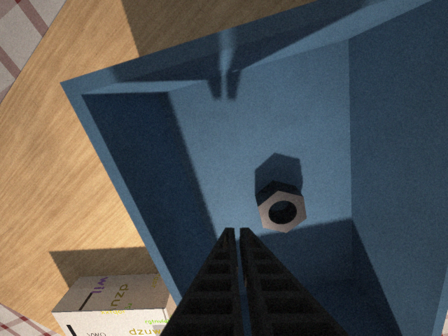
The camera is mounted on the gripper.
Q: Give the depth of pixel (383, 27) relative to the camera. I need it in inches.
A: 4.0 in
Q: what is distance of the nut at (282, 216) to the camera
I need it in inches.
A: 6.9 in
Q: Which of the bin at (301, 134) and the box at (116, 305) is at the greater distance from the camera?
A: the box
Q: If you measured from the camera, would pixel (131, 116) or pixel (159, 103) be closer?
A: pixel (131, 116)
Q: When you look at this photo, can you tell me which of the two, pixel (394, 309) or pixel (72, 308), is positioned farther away from the camera that took it?
A: pixel (72, 308)
Q: Between pixel (349, 180) and pixel (72, 225), what's closest to the camera?
A: pixel (349, 180)
